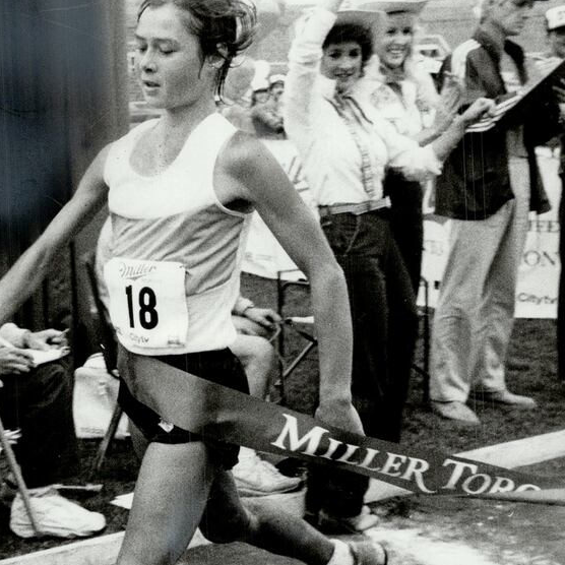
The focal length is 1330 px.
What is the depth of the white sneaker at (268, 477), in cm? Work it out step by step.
Edges: (238, 453), (299, 489)
Real size across the view ≈ 31.8 cm
Apparent size = √((299 - 238)² + (489 - 453)²) = 71 px
Distance = focal length × real size / apparent size = 1330 × 31.8 / 71 = 595.7 cm
